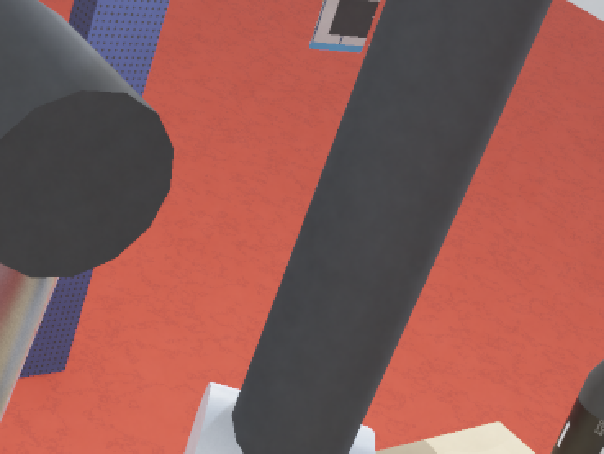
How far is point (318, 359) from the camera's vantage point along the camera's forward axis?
80.5 cm

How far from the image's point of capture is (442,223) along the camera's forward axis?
0.76 meters

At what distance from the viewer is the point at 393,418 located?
112.07 inches

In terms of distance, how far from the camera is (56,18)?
2.498 feet

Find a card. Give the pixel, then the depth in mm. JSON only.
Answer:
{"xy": [346, 17], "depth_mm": 1350}

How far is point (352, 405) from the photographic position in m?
0.83

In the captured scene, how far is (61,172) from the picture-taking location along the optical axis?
698 mm

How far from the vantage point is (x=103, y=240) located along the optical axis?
0.73 meters

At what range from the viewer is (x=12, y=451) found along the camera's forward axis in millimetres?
2375

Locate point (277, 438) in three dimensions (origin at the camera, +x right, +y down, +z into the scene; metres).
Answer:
(-0.015, 0.127, 0.843)

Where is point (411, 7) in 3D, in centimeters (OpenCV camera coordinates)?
(5.4, -10.8, 69.3)

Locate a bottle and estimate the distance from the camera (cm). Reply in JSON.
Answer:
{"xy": [603, 418], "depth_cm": 129.0}
